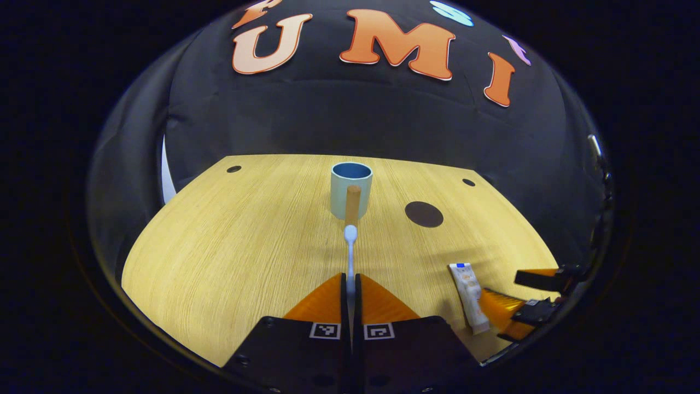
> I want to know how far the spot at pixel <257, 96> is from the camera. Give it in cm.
It's roughly 44.2 centimetres from the lens.
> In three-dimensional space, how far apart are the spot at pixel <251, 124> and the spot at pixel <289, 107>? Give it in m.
Around 0.170 metres.
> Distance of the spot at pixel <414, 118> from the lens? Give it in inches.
The spot at pixel <414, 118> sits about 20.1 inches away.
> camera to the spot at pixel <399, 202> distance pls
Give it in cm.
I'd estimate 42.1 centimetres.
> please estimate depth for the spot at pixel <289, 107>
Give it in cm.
That's 49.0 centimetres.
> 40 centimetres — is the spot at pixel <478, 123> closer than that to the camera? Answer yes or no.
No.
